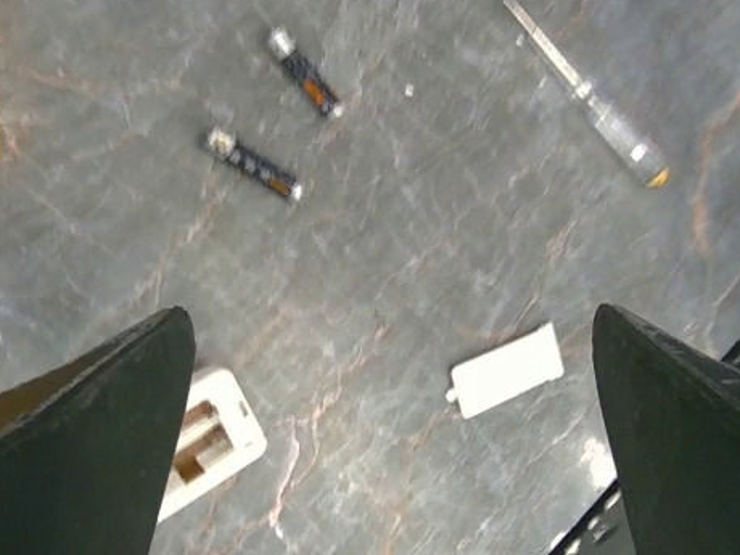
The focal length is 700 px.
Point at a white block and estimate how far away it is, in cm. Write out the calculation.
Pixel: (517, 365)
Endpoints: (493, 350), (515, 396)
Size in the image = √((515 − 493)² + (396 − 350)²) = 51 px
Physical size ≈ 2.5 cm
Depth = focal length × physical size / size in the image = 700 × 2.5 / 51 = 34.3 cm
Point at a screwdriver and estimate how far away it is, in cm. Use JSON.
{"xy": [636, 148], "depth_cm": 38.2}
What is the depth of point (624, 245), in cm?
37.3
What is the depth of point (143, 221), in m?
0.256
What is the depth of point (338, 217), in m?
0.294
